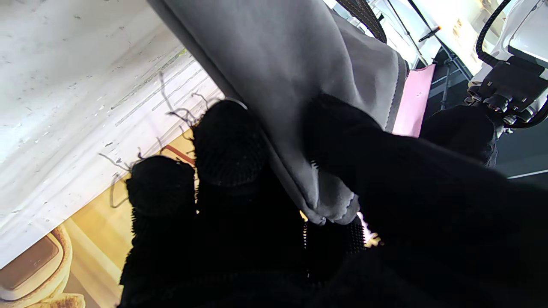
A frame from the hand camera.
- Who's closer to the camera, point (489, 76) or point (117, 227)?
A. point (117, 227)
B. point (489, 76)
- B
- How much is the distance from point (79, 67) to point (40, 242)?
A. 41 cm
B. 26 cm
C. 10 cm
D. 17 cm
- A
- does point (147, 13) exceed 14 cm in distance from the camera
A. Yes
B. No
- A
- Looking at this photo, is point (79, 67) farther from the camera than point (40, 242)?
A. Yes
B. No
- B
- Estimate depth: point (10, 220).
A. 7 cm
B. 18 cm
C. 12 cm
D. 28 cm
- D
